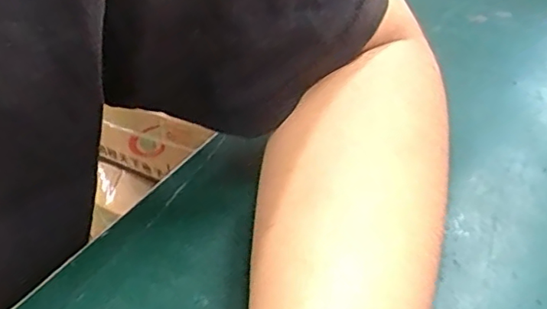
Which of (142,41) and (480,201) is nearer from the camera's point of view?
(142,41)

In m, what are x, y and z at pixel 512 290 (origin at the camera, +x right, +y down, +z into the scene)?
(0.114, 0.065, 0.269)

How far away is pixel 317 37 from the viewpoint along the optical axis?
0.244 m

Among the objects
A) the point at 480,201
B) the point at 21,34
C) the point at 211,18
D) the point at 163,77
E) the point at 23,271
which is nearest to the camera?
the point at 21,34

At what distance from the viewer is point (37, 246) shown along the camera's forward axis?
277 mm

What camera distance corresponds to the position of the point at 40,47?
0.684 feet

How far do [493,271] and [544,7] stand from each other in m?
0.328

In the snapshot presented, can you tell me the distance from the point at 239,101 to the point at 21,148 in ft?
0.312

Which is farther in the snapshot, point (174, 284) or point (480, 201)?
point (480, 201)

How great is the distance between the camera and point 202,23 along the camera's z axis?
0.742 feet

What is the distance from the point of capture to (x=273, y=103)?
26.0cm

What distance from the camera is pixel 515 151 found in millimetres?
345

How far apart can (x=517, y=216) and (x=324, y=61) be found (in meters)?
0.140

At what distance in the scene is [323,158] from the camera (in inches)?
8.92

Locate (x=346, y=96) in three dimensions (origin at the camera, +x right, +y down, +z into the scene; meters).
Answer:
(0.032, -0.025, 0.251)

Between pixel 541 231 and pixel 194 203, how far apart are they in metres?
0.181

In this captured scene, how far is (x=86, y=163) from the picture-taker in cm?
26.2

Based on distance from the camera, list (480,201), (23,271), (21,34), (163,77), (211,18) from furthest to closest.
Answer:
(480,201) → (23,271) → (163,77) → (211,18) → (21,34)

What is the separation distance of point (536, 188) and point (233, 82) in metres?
0.191

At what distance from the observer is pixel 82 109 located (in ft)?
0.774

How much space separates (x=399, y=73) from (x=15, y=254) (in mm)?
202

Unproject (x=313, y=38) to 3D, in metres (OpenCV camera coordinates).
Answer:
(0.017, -0.049, 0.243)

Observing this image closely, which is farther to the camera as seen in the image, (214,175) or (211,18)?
(214,175)
